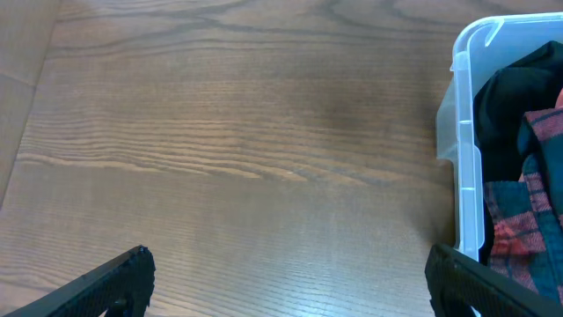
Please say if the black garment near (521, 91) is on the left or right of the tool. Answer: From what I can see, right.
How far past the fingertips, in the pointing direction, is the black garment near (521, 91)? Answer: Roughly 175 mm.
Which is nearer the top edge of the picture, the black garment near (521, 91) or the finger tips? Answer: The black garment near (521, 91) is closer to the top edge than the finger tips.
